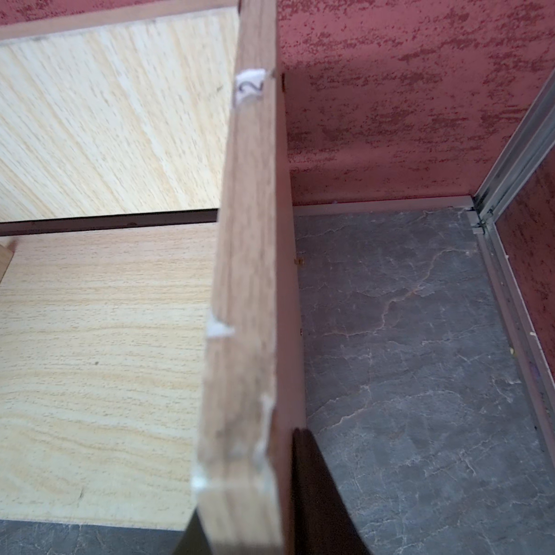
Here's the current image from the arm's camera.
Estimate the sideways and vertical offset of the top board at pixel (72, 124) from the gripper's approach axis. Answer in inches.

Left 3.3 in / up 3.2 in.

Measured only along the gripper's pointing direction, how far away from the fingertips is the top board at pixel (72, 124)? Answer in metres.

About 0.079 m.

